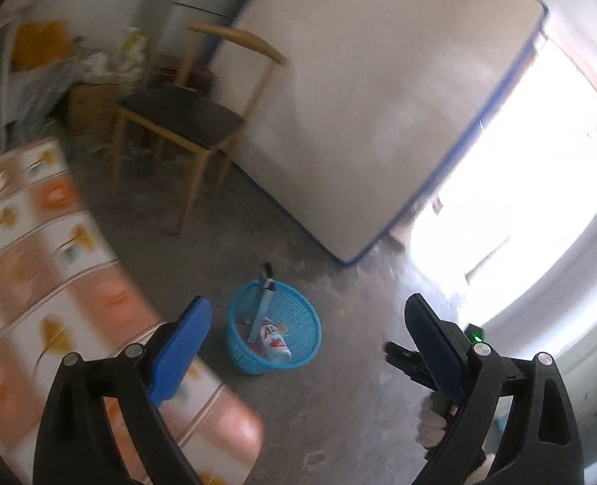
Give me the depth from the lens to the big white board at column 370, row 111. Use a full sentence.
From the viewpoint of this photo, the big white board at column 370, row 111 is 0.966 m away.
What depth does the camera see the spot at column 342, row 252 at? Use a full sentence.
Measured from the camera, the spot at column 342, row 252 is 1.255 m away.
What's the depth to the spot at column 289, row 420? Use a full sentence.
Looking through the camera, the spot at column 289, row 420 is about 0.640 m away.
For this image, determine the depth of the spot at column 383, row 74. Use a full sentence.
The camera sees the spot at column 383, row 74 at a depth of 0.883 m.
